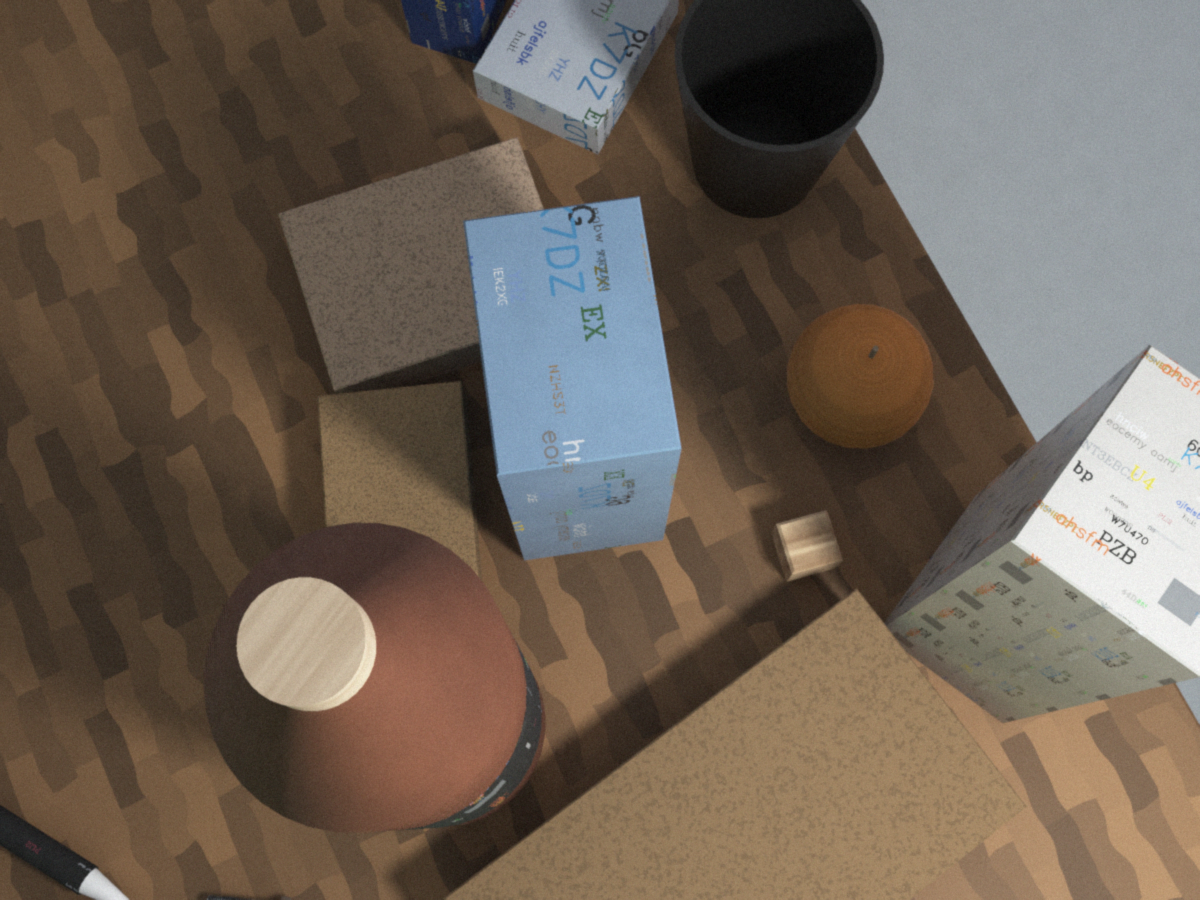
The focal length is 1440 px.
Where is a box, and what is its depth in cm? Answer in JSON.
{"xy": [402, 463], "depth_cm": 63.9}
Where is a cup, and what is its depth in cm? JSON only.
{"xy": [773, 94], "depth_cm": 69.7}
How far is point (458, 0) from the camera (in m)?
0.662
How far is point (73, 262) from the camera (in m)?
0.691
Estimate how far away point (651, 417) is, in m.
0.495
